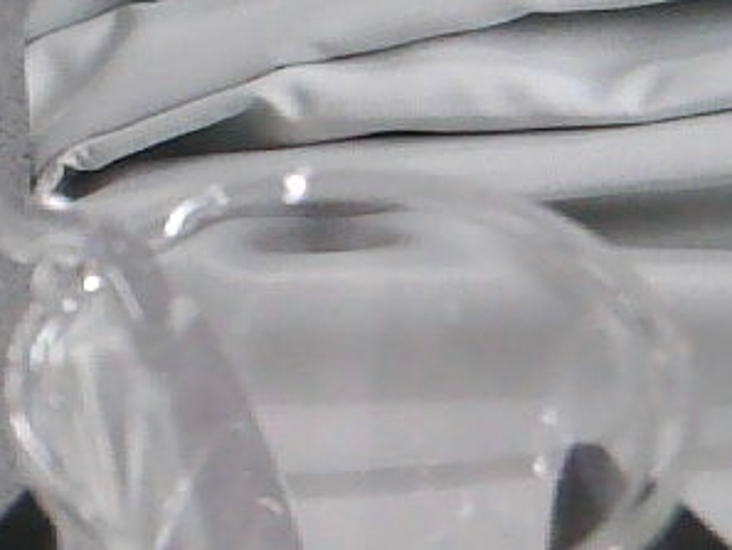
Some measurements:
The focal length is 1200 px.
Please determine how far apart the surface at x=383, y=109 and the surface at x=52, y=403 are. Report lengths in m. 0.454 m
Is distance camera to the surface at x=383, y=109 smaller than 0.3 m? no
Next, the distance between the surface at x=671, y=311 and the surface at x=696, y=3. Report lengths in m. 0.139 m
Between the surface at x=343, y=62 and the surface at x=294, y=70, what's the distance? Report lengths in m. 0.023 m
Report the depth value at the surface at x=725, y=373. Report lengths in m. 0.563 m
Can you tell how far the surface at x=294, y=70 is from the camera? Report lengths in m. 0.552 m
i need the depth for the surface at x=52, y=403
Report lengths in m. 0.101 m
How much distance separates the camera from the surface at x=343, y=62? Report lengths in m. 0.552 m
